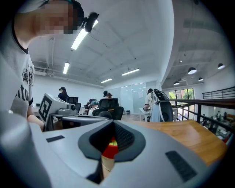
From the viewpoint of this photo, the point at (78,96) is 4.08 metres away.
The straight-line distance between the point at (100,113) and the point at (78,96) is 4.27 metres.
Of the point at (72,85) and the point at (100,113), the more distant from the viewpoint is the point at (72,85).
